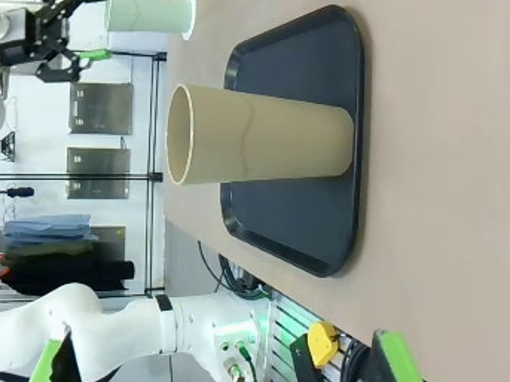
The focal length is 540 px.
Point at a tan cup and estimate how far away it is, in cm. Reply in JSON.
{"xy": [228, 137], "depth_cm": 42.7}
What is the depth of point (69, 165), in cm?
427.9
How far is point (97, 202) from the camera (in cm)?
432.5
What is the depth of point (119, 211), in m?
4.384
